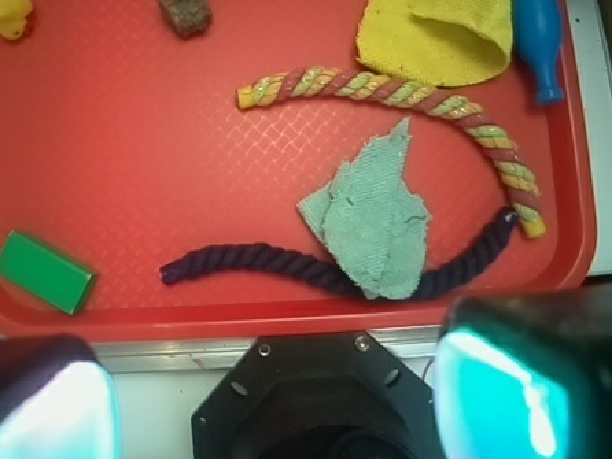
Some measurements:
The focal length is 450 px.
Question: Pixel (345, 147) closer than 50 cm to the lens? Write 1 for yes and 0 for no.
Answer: 1

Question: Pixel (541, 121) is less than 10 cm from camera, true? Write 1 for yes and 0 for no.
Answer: 0

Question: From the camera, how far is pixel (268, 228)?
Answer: about 29.2 cm

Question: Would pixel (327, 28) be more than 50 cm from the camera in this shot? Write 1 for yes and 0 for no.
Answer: 0

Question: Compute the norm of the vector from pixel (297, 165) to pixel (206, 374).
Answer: about 14.6 cm

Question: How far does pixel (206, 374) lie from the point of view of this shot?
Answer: about 28.8 cm

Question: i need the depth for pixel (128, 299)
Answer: about 28.4 cm

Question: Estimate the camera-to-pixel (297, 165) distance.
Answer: about 29.4 cm

